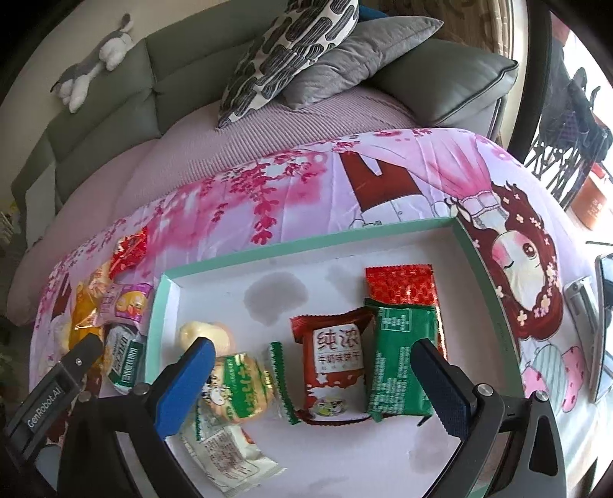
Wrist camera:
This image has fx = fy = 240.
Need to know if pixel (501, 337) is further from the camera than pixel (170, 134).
No.
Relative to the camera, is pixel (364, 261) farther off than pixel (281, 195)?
No.
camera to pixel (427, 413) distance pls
Measured from the camera, pixel (427, 413) is 11 cm away.
